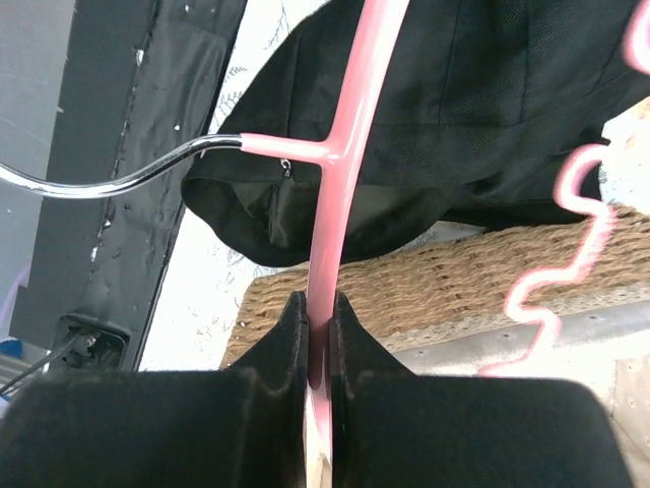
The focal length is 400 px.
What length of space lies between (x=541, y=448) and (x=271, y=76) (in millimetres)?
250

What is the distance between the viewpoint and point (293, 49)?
0.236 m

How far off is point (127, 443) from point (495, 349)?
0.211m

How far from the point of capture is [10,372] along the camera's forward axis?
412 mm

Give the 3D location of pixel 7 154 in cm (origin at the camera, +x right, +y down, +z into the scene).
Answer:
(-27.8, -8.2, 34.5)

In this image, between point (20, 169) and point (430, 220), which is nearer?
point (430, 220)

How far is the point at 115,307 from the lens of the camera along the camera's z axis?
40.1cm

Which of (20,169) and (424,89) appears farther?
(20,169)

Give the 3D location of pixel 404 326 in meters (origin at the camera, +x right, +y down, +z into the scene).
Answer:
(0.052, 0.051, 0.260)

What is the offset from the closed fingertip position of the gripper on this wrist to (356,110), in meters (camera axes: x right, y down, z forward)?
(0.008, -0.049, -0.063)

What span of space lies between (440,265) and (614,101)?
0.160 meters

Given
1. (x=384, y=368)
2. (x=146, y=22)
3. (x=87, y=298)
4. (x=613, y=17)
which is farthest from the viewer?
(x=87, y=298)

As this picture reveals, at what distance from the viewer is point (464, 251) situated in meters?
0.341

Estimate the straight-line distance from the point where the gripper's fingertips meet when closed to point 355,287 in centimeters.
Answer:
18.1

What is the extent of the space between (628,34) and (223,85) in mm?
267

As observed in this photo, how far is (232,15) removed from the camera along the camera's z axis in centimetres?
30.8

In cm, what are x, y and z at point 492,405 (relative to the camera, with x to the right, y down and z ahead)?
(1.4, 1.3, 3.2)

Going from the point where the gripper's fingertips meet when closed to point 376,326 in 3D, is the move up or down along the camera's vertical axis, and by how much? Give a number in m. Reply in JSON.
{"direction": "down", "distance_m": 0.033}

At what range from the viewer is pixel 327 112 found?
0.223m

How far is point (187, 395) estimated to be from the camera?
0.033 metres

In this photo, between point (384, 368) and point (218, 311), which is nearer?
point (384, 368)

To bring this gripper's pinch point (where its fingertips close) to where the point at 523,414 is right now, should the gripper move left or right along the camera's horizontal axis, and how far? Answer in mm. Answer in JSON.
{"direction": "right", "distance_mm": 17}

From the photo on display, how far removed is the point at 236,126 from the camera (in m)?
0.244

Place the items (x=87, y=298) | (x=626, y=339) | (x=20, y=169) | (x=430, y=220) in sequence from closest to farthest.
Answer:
(x=626, y=339), (x=430, y=220), (x=20, y=169), (x=87, y=298)

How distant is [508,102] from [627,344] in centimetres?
13.4

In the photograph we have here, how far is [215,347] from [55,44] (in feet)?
0.988

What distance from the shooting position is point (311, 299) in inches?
4.46
